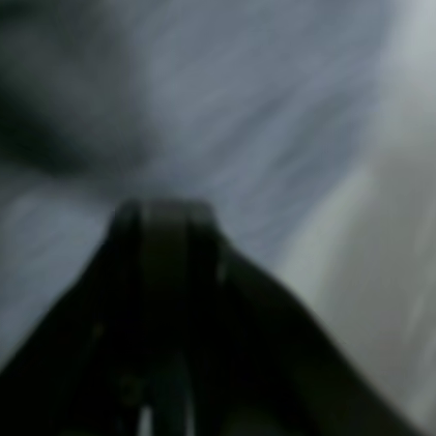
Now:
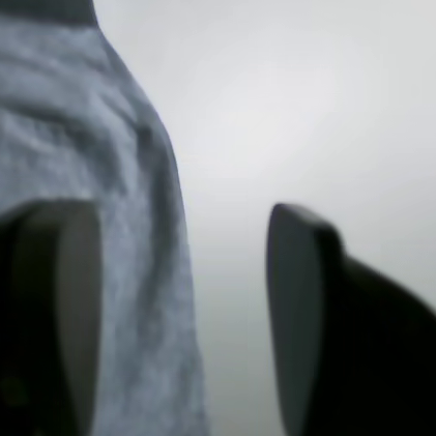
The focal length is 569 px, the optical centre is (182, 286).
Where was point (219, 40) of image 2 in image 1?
out of view
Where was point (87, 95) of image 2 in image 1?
out of view
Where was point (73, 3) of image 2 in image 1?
out of view
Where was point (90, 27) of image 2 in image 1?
out of view
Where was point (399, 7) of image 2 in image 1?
out of view
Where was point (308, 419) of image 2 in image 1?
on the gripper
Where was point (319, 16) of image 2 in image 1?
out of view
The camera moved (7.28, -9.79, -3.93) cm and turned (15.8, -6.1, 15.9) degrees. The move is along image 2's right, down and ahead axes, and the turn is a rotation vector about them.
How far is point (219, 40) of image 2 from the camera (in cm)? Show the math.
Same point in image 1: out of view, so can't triangulate
Depth ≈ 32.5 cm
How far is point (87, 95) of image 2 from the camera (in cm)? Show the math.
Same point in image 1: out of view, so can't triangulate
Depth ≈ 26.9 cm
